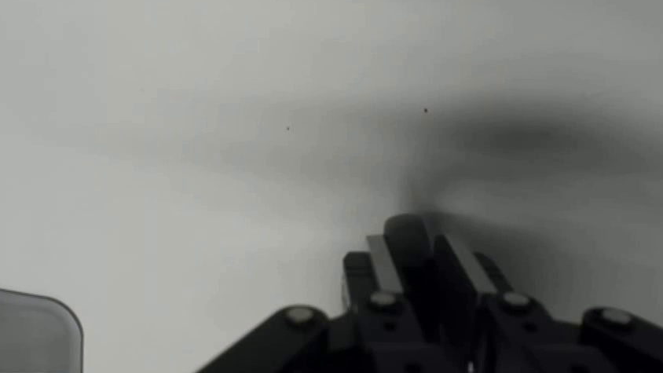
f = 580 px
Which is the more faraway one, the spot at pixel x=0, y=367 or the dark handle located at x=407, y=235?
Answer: The spot at pixel x=0, y=367
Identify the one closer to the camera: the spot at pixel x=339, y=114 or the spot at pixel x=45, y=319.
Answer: The spot at pixel x=339, y=114
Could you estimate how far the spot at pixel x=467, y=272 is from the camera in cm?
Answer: 14.5cm
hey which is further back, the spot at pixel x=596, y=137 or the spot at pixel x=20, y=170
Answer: The spot at pixel x=20, y=170
